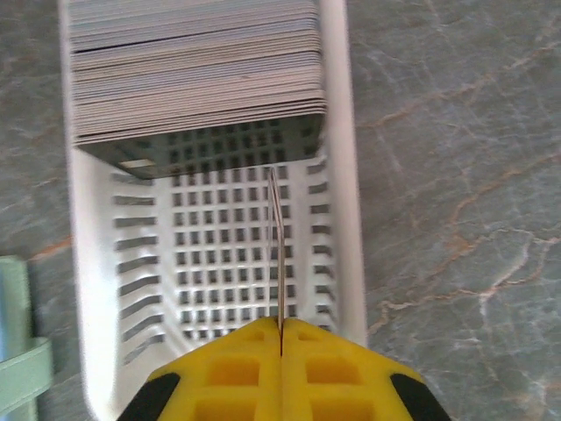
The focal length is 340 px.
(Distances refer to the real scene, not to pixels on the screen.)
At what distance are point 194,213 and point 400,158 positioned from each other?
0.10 meters

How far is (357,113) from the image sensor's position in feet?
0.55

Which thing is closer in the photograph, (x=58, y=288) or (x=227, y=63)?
(x=227, y=63)

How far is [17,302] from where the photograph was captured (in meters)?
0.17

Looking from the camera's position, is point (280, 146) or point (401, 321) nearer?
point (280, 146)

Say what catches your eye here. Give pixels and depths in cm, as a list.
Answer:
- white perforated tray (346,175): 12.6 cm

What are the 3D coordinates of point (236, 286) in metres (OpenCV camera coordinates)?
(-0.023, 0.038, 0.165)

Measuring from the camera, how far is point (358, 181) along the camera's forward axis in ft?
0.55

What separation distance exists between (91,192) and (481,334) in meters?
0.18

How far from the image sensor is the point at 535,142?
0.17 m

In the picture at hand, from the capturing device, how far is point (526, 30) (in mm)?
167

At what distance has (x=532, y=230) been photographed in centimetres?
16.4

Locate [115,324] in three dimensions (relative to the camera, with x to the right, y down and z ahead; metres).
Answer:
(-0.068, 0.047, 0.136)

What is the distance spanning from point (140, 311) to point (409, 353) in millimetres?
129

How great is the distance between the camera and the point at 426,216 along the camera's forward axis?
0.544 feet

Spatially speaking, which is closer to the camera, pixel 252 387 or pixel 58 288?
pixel 252 387

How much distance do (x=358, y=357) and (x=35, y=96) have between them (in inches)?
7.69

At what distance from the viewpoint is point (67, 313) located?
170 millimetres
